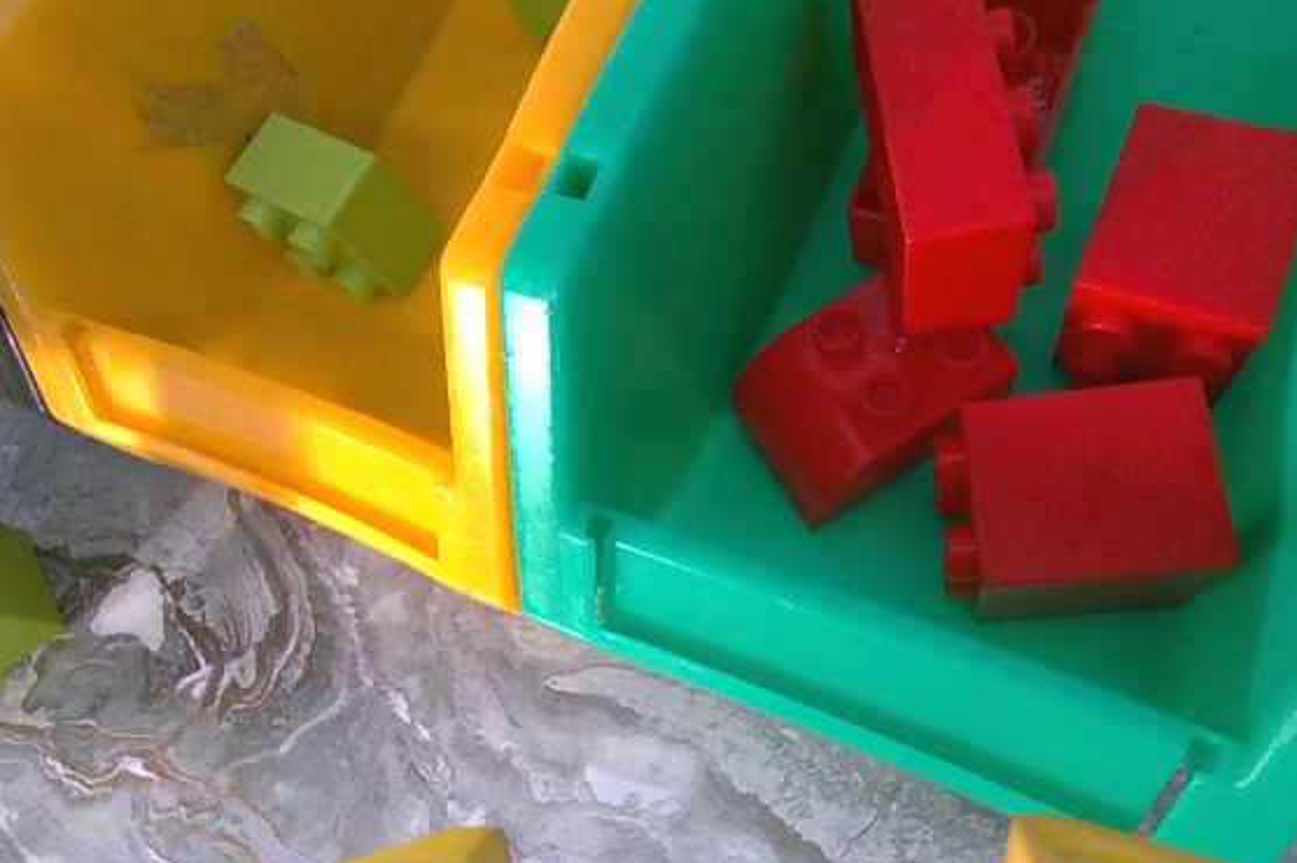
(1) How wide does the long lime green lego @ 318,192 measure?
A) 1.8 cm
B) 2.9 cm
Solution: B)
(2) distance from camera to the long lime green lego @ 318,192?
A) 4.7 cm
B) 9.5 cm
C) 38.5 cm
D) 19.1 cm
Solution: D)
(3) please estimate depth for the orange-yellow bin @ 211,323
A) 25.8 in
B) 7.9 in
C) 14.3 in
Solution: B)
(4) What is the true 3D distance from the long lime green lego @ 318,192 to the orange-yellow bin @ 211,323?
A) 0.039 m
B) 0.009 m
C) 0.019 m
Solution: A)
